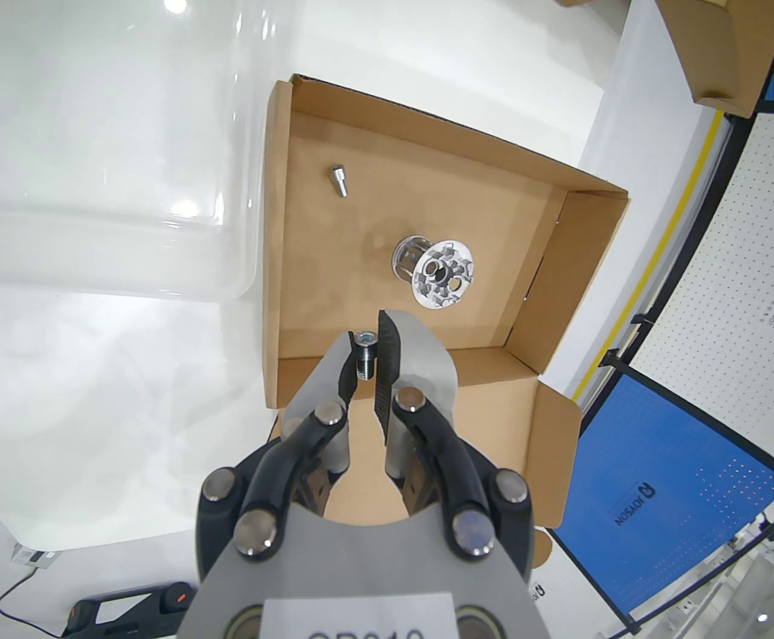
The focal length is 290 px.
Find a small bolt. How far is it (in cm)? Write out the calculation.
Location: (337, 172)
Edge pixels: (336, 165), (341, 197)
Size in the image = √((341 − 336)² + (197 − 165)²) = 32 px
Real size ≈ 2.3 cm
Depth = focal length × real size ÷ size in the image = 290 × 2.3 ÷ 32 = 20.8 cm
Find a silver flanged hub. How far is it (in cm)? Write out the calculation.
Location: (439, 271)
Edge pixels: (392, 268), (472, 278)
Size in the image = √((472 − 392)² + (278 − 268)²) = 81 px
Real size ≈ 7.2 cm
Depth = focal length × real size ÷ size in the image = 290 × 7.2 ÷ 81 = 25.8 cm
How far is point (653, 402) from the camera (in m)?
1.55
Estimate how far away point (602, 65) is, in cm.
25.9
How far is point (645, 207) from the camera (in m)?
1.36
